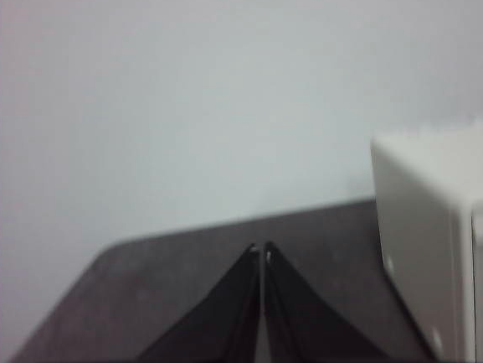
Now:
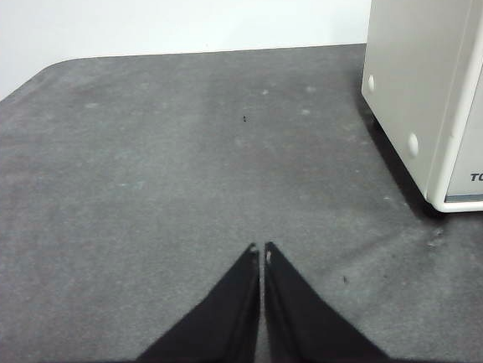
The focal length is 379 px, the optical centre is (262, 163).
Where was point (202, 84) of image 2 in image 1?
hidden
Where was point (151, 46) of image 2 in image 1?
[191, 223]
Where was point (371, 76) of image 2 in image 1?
[389, 259]
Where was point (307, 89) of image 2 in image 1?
[334, 256]
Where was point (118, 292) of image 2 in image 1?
out of view
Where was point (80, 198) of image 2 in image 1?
out of view
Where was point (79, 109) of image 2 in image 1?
[132, 300]
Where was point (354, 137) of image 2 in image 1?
[385, 312]
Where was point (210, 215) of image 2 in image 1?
out of view
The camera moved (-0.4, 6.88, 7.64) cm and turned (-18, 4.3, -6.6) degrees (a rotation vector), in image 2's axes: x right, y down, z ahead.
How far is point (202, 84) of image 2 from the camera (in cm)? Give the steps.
In image 1: hidden, so can't triangulate
Estimated depth ≈ 57.1 cm
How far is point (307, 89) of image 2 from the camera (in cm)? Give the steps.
In image 1: (334, 256)
Lens distortion: small
With the camera's turn undone = (334, 256) rotated by (18, -4.3, 6.6) degrees = (299, 141)
Disparity in y = 141 - 89 = 52 px
Pixels from centre = 141 - 163 = -22 px
Depth = (focal length * move down - pixels from centre * move ahead) / disparity = (379 * 6.88 - (-22) * 7.64) / 52 = (2607.52 - (-168.08)) / 52 = 2775.6 / 52 = 53.4 cm
